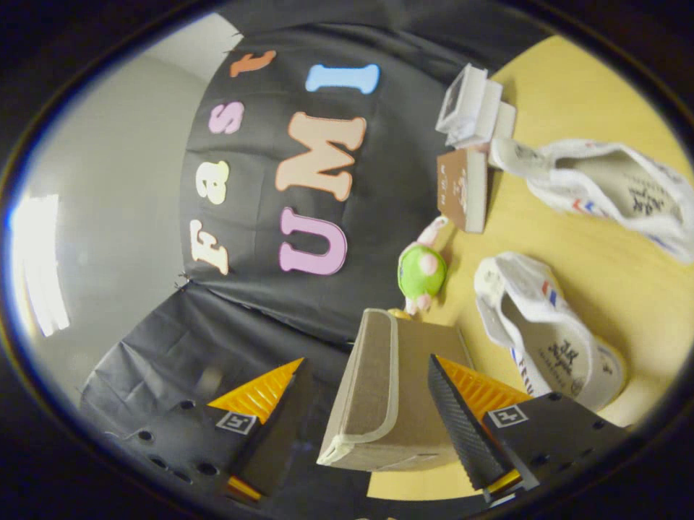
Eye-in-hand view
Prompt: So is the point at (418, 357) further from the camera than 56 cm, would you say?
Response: no

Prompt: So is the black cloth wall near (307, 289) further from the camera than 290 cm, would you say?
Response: no

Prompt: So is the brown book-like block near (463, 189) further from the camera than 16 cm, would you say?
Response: yes

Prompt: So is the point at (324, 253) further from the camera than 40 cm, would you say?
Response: yes

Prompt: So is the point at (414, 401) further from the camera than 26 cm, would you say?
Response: no

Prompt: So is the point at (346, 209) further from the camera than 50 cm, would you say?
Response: yes

